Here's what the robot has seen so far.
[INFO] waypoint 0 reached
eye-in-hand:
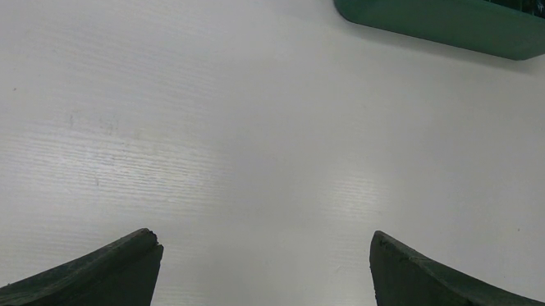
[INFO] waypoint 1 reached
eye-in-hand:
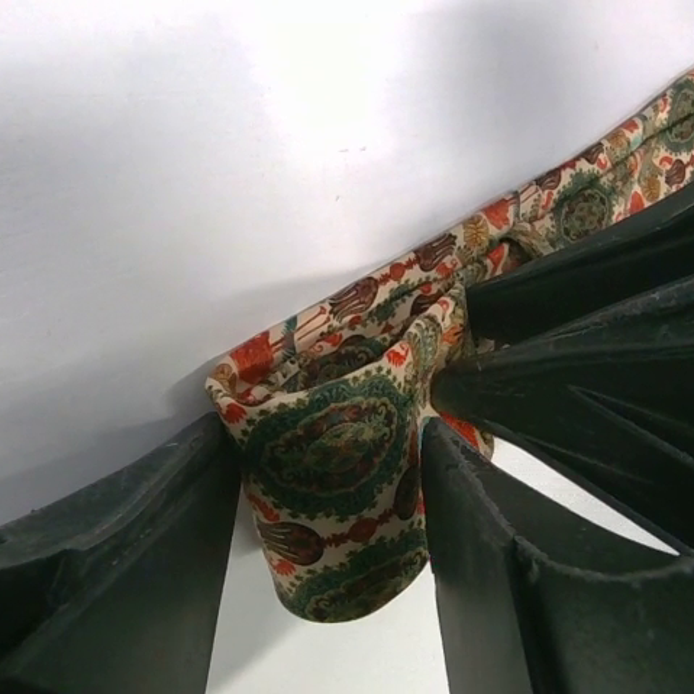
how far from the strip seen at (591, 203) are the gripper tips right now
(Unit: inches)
5.9

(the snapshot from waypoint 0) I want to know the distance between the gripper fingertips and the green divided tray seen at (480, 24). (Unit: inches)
13.2

